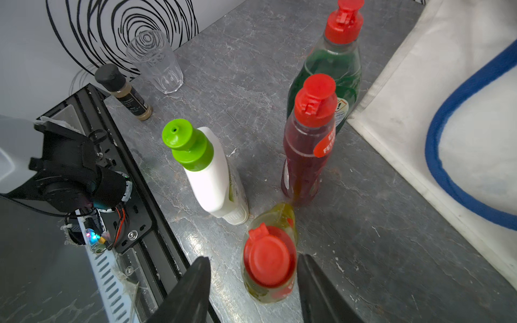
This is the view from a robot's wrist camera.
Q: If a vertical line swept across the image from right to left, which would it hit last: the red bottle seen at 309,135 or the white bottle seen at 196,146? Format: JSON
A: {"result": "the white bottle"}
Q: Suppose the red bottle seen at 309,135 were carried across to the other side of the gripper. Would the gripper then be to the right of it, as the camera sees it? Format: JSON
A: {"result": "yes"}
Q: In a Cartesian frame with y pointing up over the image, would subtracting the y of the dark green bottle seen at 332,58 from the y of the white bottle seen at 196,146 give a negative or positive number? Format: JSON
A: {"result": "negative"}
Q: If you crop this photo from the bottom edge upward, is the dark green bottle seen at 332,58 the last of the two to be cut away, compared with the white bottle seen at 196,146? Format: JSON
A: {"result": "yes"}
